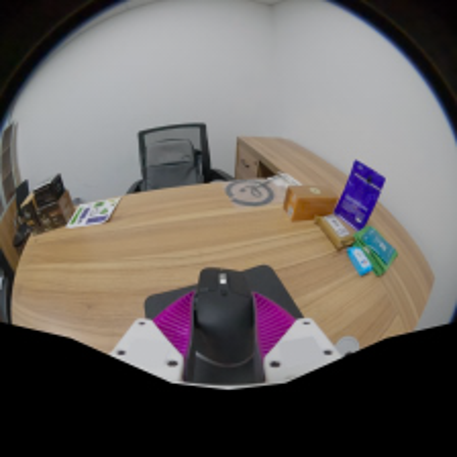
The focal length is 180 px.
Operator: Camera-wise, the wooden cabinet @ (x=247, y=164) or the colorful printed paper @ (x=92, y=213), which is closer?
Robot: The colorful printed paper
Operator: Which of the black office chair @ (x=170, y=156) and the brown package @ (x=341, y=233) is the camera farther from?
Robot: The black office chair
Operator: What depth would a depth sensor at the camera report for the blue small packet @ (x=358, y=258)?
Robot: About 35.0 cm
